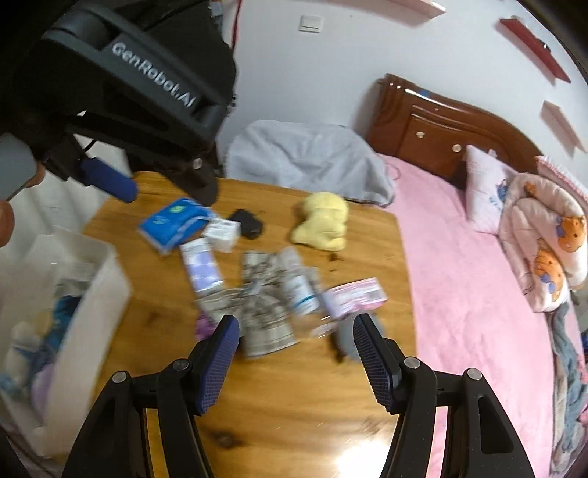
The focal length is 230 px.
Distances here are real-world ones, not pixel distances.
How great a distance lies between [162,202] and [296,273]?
313 millimetres

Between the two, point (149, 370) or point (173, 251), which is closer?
point (149, 370)

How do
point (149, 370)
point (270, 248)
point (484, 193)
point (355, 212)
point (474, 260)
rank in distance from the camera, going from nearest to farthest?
1. point (149, 370)
2. point (270, 248)
3. point (355, 212)
4. point (474, 260)
5. point (484, 193)

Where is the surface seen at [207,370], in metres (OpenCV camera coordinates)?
(-0.033, 0.040, 0.070)

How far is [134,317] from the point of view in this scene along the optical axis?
241mm

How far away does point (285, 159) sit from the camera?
0.681 metres

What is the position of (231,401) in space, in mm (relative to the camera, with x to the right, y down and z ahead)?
(-73, 157, 205)

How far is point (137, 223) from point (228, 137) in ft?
2.893

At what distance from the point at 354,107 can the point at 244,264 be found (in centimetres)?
93.1

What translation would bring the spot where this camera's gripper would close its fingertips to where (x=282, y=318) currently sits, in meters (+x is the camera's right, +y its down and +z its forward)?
(-0.018, 0.031, 0.119)

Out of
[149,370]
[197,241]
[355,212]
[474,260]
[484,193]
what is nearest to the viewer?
[149,370]

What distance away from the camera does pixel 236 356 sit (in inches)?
9.38

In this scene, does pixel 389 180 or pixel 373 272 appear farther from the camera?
pixel 389 180

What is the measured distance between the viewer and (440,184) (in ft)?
2.637

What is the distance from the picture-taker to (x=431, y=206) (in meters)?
0.700

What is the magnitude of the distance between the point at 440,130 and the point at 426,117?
0.089m

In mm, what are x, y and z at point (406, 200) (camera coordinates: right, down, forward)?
(366, -195, 684)

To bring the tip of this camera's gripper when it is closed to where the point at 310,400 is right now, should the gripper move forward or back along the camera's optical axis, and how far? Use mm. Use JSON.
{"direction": "forward", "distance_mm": 89}

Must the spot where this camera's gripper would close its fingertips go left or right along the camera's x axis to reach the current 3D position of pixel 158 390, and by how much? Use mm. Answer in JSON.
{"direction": "left", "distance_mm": 47}

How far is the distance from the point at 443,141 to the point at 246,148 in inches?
32.69

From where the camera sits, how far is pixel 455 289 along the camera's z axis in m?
0.498

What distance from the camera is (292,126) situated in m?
0.721

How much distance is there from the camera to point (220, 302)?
0.244m

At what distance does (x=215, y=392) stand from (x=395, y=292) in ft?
1.031

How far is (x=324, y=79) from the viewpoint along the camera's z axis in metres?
0.755

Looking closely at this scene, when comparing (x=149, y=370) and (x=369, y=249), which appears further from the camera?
(x=369, y=249)

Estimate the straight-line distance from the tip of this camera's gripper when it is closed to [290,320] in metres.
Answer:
0.129
